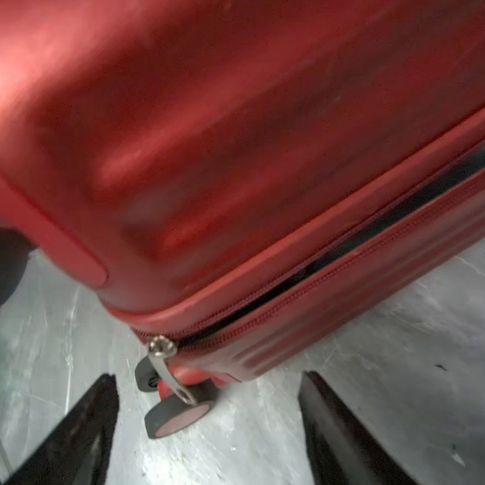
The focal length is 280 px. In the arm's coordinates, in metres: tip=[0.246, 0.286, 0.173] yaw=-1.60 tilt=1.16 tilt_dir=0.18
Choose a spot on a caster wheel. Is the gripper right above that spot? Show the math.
Caster wheel: pixel (177, 413)
Where the gripper would land: (293, 420)
Gap right in the image ≈ -0.070 m
Gap up in the image ≈ 0.004 m
Image right, in the arm's axes = (cos(yaw), sin(yaw)) = (cos(-1.60), sin(-1.60)) = (-0.029, -1.000)
Image up, in the arm's axes = (-sin(yaw), cos(yaw)) = (1.000, -0.029)
Move = gap right * image right + gap up * image up = -0.070 * (-0.029, -1.000) + 0.004 * (1.000, -0.029) = (0.006, 0.070) m
New position = tip + move = (0.246, 0.286) + (0.006, 0.070) = (0.252, 0.356) m
Length of the move = sqrt(0.006^2 + 0.070^2) = 0.070 m
Lined up (within 0.02 m)? 0.070 >= 0.02, so no
